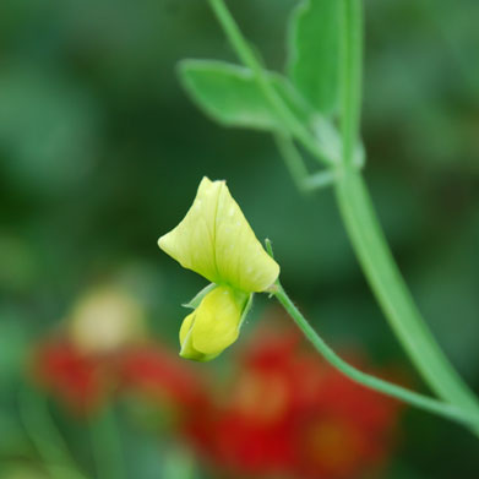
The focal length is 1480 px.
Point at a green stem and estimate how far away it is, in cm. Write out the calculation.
Position in the image: (364, 376)
Opposite edges: (273, 293), (472, 423)
Span in the image = √((472 - 273)² + (423 - 293)²) = 238 px
True span ≈ 3.2 cm
Distance from the camera = focal length × true span / span in the image = 1480 × 3.2 / 238 = 19.9 cm
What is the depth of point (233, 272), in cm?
19.5
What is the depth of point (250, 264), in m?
0.191
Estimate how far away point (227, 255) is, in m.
0.192
